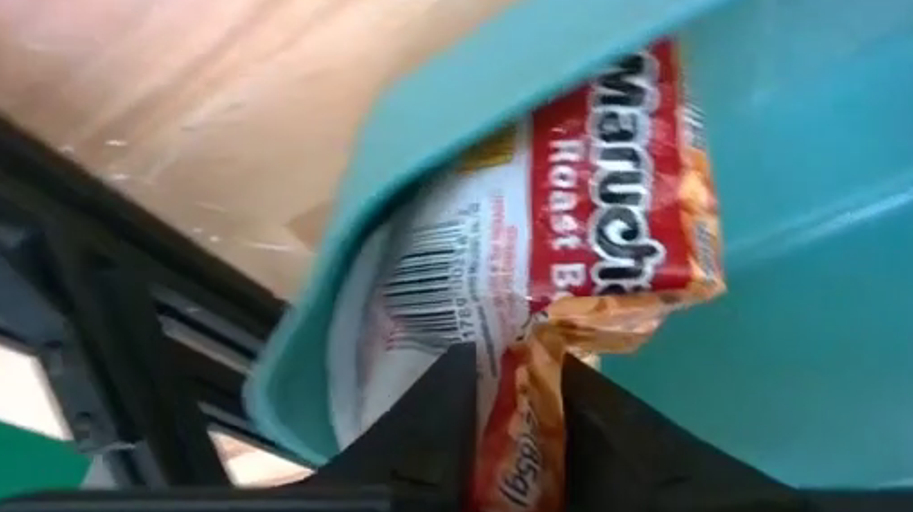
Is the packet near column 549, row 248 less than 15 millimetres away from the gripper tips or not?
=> no
